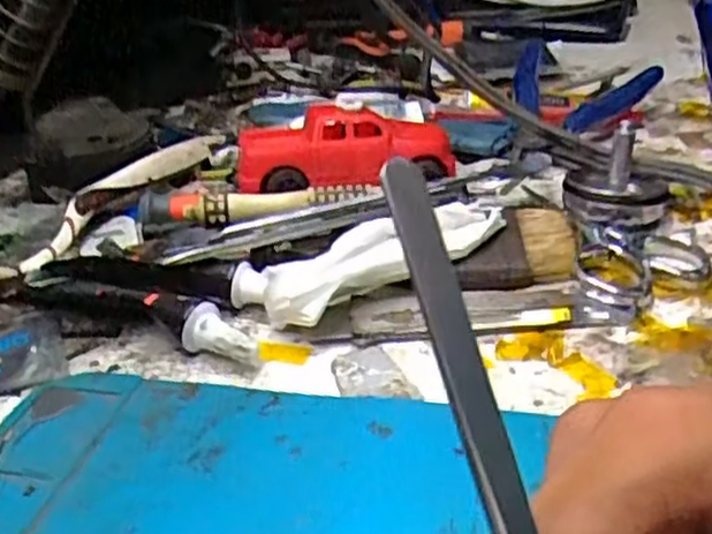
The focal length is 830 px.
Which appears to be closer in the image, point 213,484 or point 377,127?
point 213,484

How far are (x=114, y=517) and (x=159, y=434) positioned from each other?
0.032 meters

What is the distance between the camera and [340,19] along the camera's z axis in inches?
23.86

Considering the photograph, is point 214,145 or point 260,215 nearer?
point 260,215

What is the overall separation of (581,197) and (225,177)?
176 mm

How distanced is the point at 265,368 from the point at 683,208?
7.47 inches

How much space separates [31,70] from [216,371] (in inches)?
7.23

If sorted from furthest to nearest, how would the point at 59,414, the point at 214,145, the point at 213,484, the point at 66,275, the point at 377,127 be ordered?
the point at 214,145 > the point at 377,127 > the point at 66,275 > the point at 59,414 > the point at 213,484

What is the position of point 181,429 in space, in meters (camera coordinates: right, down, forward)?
(-0.051, 0.048, 0.242)

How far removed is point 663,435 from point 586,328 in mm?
148

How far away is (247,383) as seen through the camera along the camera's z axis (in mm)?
267

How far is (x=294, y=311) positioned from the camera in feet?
0.887

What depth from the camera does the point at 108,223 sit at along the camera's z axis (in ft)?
1.219

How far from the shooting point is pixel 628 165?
340mm

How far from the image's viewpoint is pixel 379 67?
0.543 m

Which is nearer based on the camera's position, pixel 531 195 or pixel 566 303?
pixel 566 303

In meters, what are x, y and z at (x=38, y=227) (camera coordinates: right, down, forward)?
(-0.137, -0.017, 0.359)

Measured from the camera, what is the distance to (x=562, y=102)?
1.461ft

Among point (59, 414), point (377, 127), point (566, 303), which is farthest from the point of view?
point (377, 127)

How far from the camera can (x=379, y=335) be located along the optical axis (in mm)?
273

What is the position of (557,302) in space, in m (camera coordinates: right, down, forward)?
(0.070, 0.012, 0.285)

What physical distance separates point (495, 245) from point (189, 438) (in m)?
0.134

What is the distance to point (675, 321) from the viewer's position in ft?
0.894
